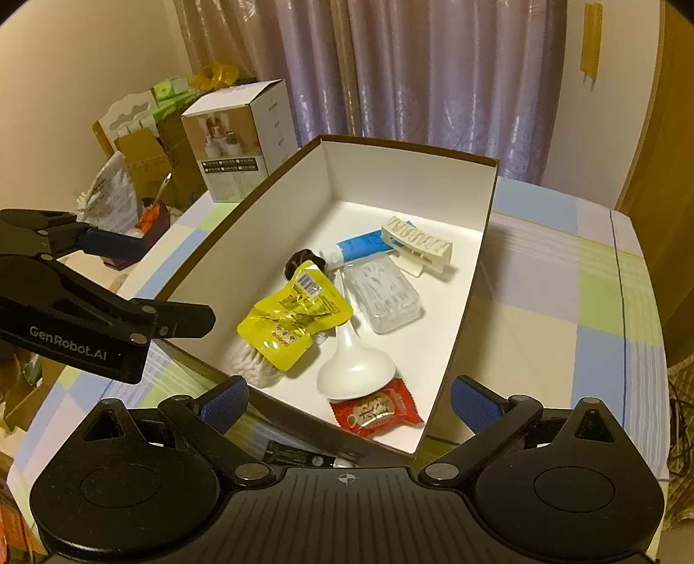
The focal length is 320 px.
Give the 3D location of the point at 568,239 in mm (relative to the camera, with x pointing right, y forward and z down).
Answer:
(323, 385, -86)

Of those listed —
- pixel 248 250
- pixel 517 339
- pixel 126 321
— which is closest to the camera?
pixel 126 321

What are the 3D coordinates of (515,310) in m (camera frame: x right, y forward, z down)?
(0.189, 0.329, 0.014)

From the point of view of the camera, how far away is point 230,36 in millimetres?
1138

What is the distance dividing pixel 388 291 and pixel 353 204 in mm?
190

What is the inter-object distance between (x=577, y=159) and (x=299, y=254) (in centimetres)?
81.9

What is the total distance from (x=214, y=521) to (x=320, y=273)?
30.1cm

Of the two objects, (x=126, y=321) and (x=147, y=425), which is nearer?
(x=147, y=425)

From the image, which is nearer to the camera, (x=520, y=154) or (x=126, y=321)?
(x=126, y=321)

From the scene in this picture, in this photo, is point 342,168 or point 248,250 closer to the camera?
point 248,250

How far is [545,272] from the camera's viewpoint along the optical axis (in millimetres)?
356

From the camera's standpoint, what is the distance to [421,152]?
1.177ft

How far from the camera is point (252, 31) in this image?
106.9 centimetres

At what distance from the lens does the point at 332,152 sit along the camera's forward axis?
41.4 cm

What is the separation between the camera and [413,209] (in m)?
0.431

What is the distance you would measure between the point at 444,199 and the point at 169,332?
0.364m

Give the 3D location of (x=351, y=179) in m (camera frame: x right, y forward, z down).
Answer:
(0.006, 0.439, -0.169)

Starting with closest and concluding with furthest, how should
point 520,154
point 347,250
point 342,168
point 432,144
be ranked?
point 347,250 < point 342,168 < point 520,154 < point 432,144

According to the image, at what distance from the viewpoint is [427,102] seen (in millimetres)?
1175

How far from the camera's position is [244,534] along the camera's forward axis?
0.039m

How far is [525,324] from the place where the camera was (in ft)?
1.040

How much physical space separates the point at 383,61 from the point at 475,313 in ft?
4.033

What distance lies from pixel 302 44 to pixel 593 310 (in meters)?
1.415
